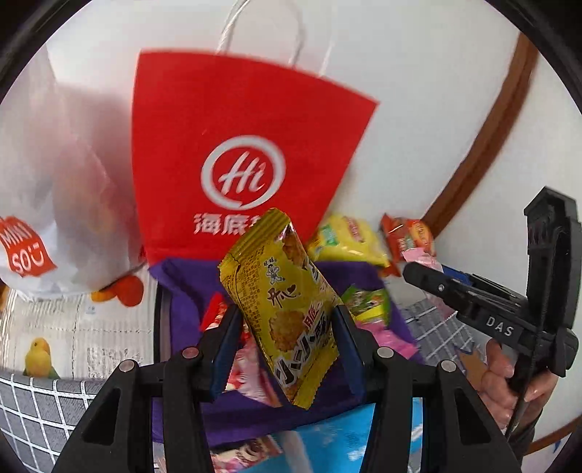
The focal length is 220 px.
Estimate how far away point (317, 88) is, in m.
0.16
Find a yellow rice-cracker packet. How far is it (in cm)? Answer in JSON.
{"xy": [286, 301], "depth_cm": 9.2}
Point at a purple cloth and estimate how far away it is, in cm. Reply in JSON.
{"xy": [235, 417], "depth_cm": 17.5}
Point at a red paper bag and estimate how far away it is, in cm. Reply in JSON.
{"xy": [233, 138], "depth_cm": 17.9}
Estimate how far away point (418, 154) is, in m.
0.39
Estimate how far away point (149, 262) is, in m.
0.25
